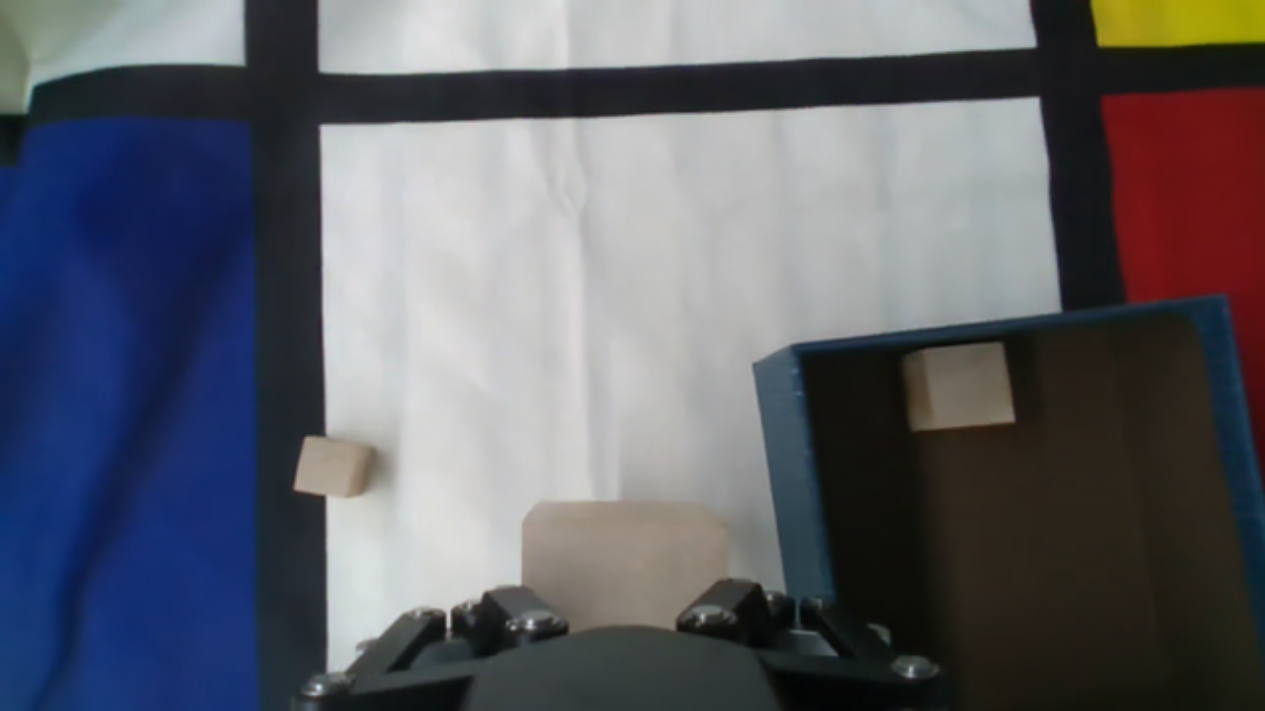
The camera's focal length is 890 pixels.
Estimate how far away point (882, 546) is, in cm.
34.6
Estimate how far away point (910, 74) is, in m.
0.37
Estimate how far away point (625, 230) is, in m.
0.36
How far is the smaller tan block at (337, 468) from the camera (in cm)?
31.0
